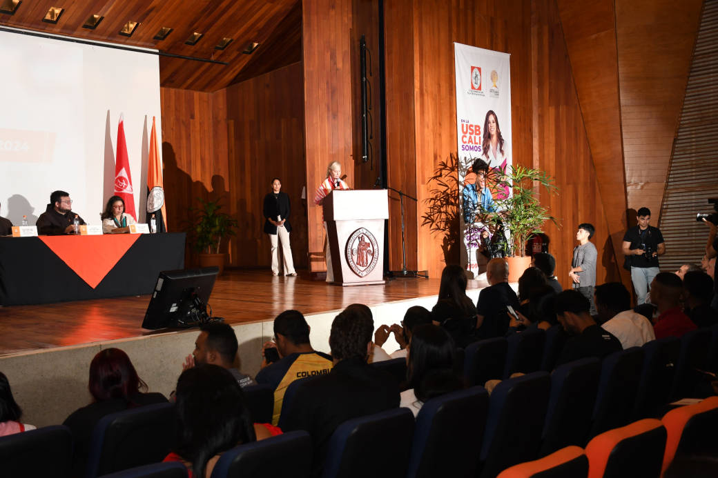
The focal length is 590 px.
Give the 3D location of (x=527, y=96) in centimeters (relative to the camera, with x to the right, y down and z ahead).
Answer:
(256, -215, 894)

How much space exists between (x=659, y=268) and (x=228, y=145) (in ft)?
23.8

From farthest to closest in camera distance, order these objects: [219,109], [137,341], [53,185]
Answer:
1. [219,109]
2. [53,185]
3. [137,341]

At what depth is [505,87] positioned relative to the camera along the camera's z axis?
8539 mm

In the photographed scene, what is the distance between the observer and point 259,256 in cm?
1030

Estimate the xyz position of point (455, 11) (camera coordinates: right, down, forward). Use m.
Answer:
(1.32, -3.10, 8.04)

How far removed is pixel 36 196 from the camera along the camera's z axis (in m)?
7.70

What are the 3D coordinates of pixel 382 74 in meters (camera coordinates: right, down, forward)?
(0.32, -2.22, 7.98)

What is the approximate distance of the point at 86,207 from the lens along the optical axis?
8.12m

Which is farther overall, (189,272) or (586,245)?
(586,245)

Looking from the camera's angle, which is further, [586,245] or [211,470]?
[586,245]

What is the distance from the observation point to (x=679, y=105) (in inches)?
316

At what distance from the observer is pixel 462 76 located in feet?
26.5

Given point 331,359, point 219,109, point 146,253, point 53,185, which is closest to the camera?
point 331,359

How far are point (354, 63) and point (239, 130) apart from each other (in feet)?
10.00

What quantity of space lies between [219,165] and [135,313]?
20.4 feet

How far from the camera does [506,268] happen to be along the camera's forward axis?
4.01m

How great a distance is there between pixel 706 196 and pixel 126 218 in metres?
7.30

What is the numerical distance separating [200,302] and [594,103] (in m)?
7.01

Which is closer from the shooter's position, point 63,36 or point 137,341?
point 137,341

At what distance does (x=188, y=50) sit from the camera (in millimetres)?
9109

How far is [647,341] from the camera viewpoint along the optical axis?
10.6 ft

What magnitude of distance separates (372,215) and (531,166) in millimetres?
3748
